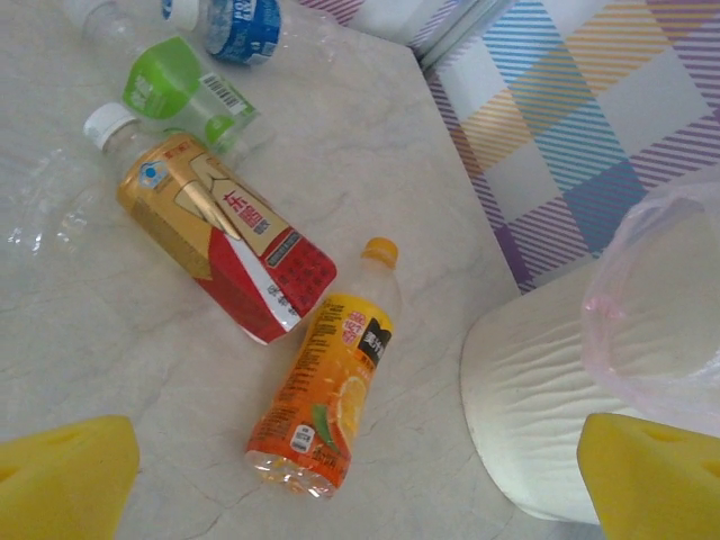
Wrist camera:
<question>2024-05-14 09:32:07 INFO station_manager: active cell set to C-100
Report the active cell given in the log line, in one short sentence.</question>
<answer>The active cell is C-100.</answer>
<question>How far does the camera sit from the cream bin at (540, 394)? Tell me briefly.</question>
<answer>Maybe 35.6 centimetres.</answer>
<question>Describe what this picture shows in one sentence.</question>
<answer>Several plastic drink bottles lie on a pale marbled surface beside a white bin with a thin pinkish liner, with yellow gripper fingers at the lower edges and a checked pattern in the background.</answer>
<question>Does the camera see pixel (365, 457) from a shorter distance than pixel (584, 108)? (yes/no)</question>
<answer>Yes.</answer>
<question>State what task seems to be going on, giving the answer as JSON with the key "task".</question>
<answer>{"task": "picking up plastic bottles, probably to put them in the bin"}</answer>
<question>Tell me if pixel (177, 441) is nearer to the camera than 60 centimetres. (yes/no)</question>
<answer>Yes.</answer>
<question>Is the thin pink liner at (664, 315) at less than 60 centimetres from the camera? (yes/no)</question>
<answer>Yes.</answer>
